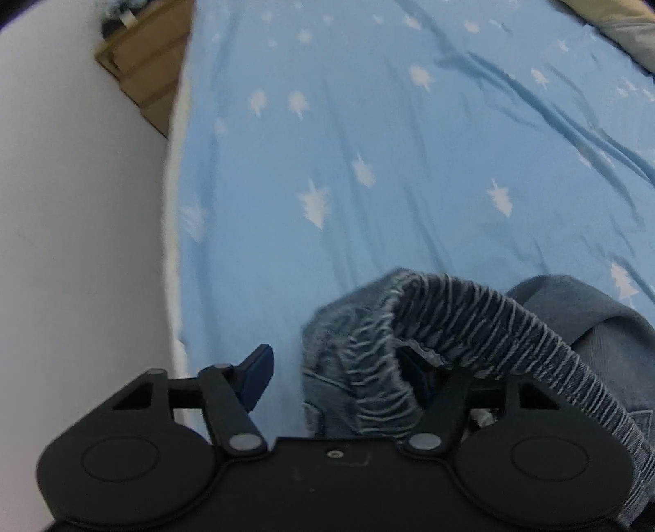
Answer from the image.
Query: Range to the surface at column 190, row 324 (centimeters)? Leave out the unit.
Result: 24.0
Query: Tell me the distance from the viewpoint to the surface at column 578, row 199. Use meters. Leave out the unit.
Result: 0.202
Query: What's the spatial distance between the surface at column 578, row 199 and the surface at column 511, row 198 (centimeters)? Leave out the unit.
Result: 7.3
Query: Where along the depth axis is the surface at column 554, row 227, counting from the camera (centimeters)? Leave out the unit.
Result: 20.2
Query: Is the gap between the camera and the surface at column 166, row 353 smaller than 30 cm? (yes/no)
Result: No.
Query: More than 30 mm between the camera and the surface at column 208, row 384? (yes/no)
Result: Yes.
